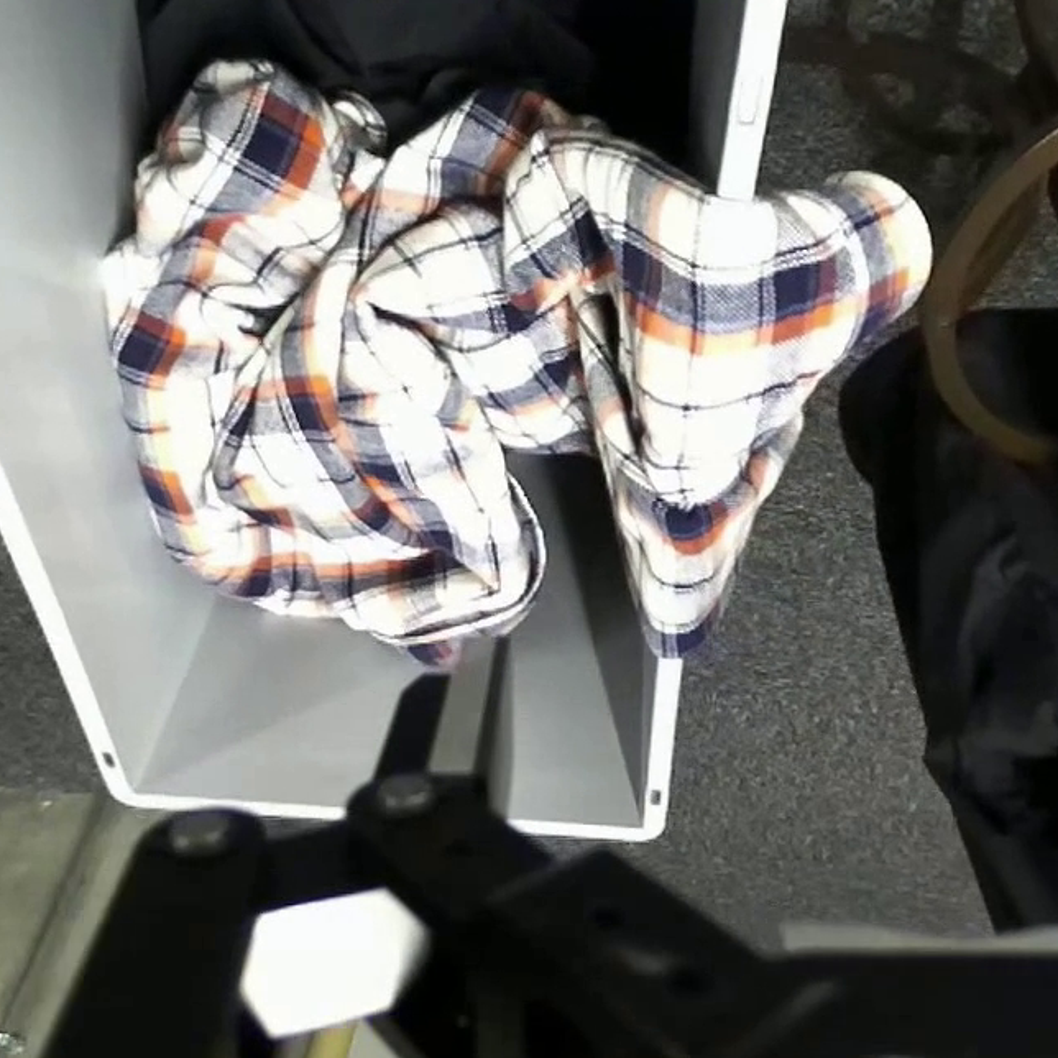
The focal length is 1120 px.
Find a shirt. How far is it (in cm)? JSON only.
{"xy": [473, 293], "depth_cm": 62.2}
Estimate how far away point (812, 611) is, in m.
1.70
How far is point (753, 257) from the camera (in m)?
0.48
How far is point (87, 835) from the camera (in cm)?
208.8
